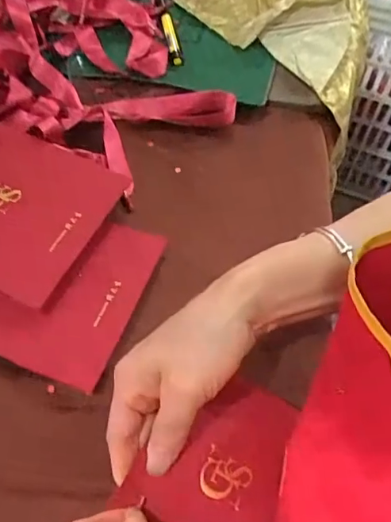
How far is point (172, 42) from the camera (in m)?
0.50
